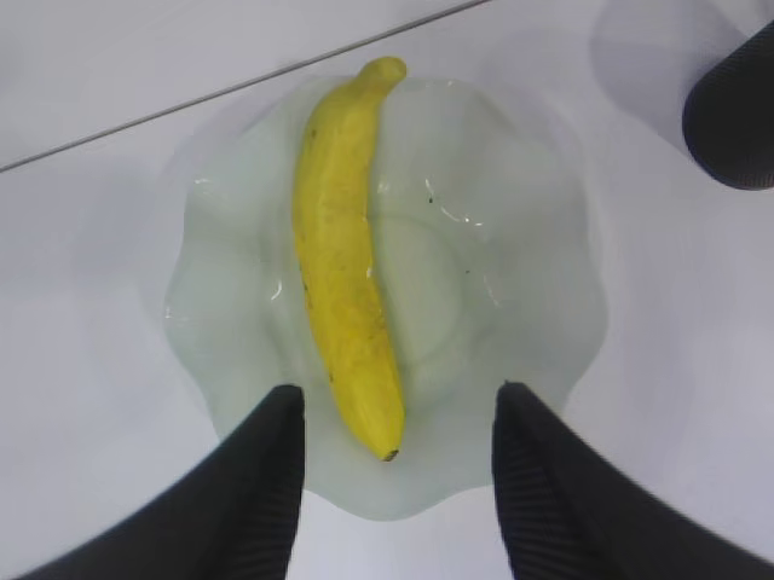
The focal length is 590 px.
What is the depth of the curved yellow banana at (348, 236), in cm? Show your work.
Physical size ≈ 17.1 cm
Edges: (348, 427), (349, 81)
Apparent size = √((349 − 348)² + (427 − 81)²) = 346 px
Distance = focal length × physical size / apparent size = 590 × 17.1 / 346 = 29.2 cm
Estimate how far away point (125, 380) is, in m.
0.341
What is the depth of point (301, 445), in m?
0.115
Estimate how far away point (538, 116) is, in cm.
35.4
